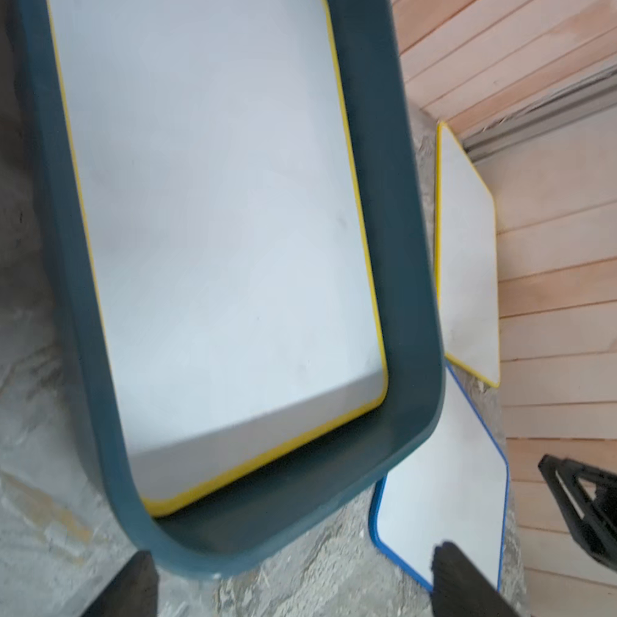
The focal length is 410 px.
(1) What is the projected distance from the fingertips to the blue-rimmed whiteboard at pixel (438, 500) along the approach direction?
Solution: 23.7 centimetres
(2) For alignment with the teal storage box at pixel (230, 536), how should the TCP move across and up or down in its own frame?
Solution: left: 2.5 centimetres, down: 5.2 centimetres
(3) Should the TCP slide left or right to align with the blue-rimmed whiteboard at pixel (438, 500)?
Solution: right
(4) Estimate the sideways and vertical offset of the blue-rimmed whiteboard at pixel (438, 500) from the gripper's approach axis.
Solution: right: 14.5 centimetres, down: 24.6 centimetres
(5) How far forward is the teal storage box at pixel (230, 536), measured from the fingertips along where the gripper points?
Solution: 4.7 centimetres
